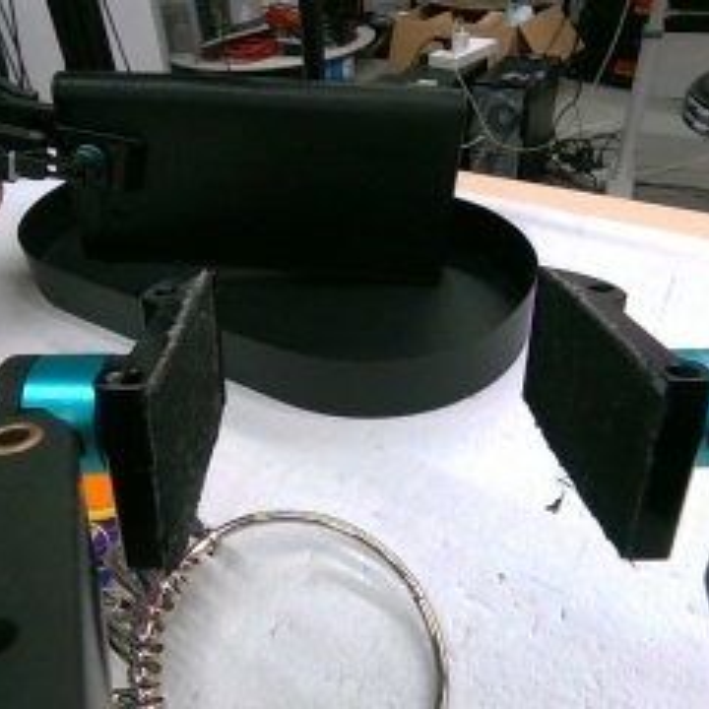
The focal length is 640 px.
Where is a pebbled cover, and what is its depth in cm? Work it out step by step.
Position in the image: (296, 169)
Edge pixels: (118, 167), (454, 186)
Size in the image = sqrt((454 - 118)**2 + (186 - 167)**2) = 337 px
Real size ~ 16.0 cm
Distance = focal length * real size / size in the image = 640 * 16.0 / 337 = 30.4 cm
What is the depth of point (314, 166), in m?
0.304
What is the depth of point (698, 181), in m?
1.816
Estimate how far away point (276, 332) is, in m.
0.314
